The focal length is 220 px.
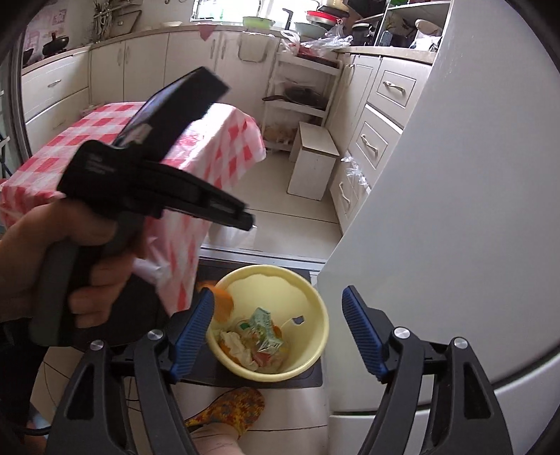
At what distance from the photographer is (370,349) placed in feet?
0.25

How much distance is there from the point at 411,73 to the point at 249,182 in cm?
85.1

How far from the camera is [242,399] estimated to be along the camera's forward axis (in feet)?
1.24

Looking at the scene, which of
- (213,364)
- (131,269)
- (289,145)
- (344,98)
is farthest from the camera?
(289,145)

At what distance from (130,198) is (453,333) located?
31.4cm

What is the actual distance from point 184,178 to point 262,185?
967 millimetres

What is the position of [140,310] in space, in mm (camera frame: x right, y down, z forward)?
(-406, 236, 507)

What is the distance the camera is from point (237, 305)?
18.86 inches

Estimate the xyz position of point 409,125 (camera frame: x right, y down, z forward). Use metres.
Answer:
(0.219, -0.175, 0.292)

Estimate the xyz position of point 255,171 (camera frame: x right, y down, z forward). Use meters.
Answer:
(-0.127, -0.297, 1.132)

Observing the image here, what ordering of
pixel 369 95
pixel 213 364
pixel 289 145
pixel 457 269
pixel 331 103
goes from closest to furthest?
pixel 457 269 < pixel 213 364 < pixel 369 95 < pixel 331 103 < pixel 289 145

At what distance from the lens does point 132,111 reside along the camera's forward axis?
1.507ft

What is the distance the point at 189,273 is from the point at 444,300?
419 mm

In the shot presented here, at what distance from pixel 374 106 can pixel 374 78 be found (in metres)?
0.14

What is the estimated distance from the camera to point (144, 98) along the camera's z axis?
1.18 m

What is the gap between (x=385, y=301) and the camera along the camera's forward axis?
1.035 ft

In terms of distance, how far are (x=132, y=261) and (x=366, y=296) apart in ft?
1.24

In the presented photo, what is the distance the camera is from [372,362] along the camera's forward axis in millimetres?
72

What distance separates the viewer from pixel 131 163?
0.277ft

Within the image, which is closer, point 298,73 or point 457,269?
point 457,269

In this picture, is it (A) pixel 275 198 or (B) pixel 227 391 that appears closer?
(B) pixel 227 391

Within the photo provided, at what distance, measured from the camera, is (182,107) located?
4.15 inches

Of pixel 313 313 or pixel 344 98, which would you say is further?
pixel 344 98
